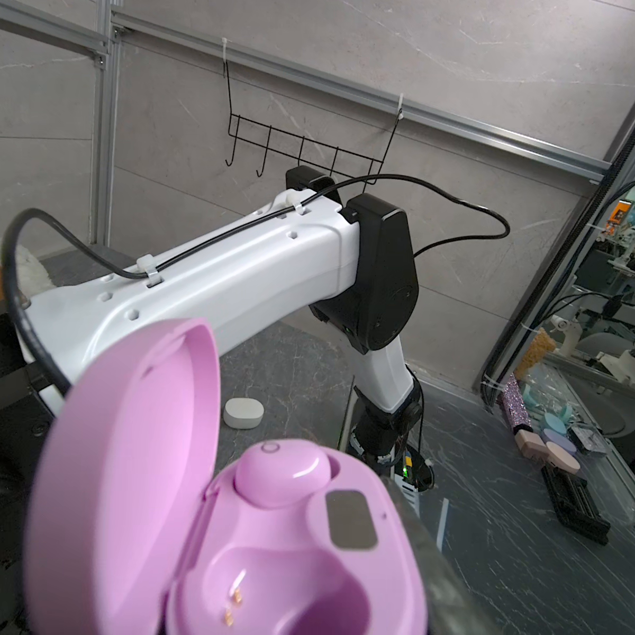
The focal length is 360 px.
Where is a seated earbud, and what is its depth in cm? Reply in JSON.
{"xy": [280, 475], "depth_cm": 7.5}
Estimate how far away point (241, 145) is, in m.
0.78
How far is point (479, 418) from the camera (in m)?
0.73
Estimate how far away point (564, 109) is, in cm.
61.3
